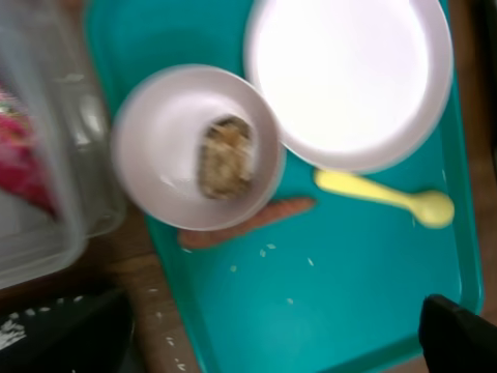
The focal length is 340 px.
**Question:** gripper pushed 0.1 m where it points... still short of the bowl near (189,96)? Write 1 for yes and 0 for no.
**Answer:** 1

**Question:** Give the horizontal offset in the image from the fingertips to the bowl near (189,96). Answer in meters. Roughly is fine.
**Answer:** 0.07 m to the left or so.

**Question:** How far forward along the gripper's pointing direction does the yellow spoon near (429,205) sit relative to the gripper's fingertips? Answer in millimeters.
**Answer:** Something like 222 mm.

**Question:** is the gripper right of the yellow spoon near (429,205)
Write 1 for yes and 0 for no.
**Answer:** 0

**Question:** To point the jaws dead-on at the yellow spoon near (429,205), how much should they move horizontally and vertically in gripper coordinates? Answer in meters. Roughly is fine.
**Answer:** The gripper should go 0.15 m to the right and 0.09 m down.

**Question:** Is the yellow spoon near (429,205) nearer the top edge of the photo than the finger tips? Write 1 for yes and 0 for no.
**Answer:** 1.

